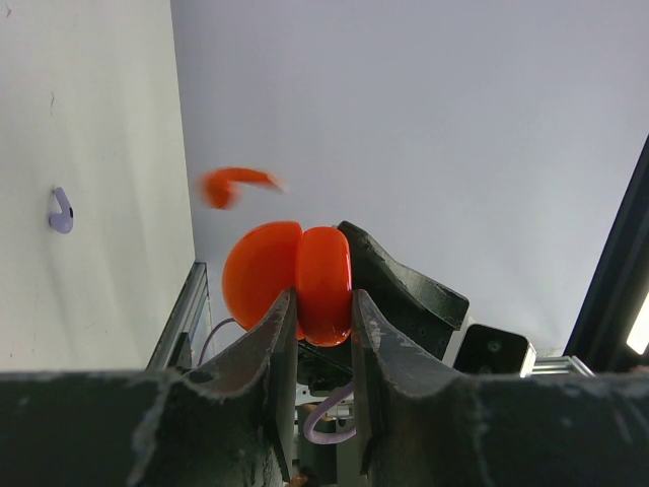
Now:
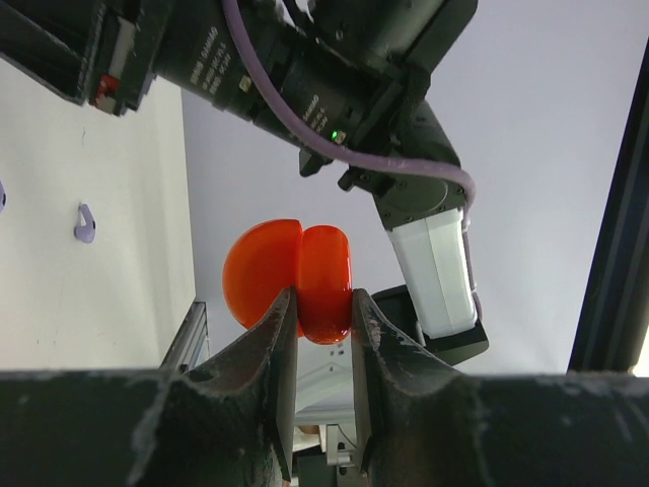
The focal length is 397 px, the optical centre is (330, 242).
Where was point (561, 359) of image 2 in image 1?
[564, 330]
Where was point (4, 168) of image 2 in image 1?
out of view
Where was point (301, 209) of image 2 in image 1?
[307, 169]
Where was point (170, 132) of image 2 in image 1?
[162, 84]
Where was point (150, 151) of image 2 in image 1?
[139, 110]
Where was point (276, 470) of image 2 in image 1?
on the gripper
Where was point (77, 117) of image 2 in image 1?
[44, 80]
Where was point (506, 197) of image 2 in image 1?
[527, 161]
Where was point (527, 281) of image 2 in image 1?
[539, 250]
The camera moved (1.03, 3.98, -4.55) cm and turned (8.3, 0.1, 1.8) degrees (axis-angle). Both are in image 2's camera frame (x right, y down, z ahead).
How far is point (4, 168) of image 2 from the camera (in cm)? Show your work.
Match in image 1: out of view, so can't triangulate
Depth by eye ~ 23.7 cm
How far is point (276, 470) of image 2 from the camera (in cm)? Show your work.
Match in image 1: it moves with the camera, so can't triangulate
Depth by eye ~ 8.5 cm
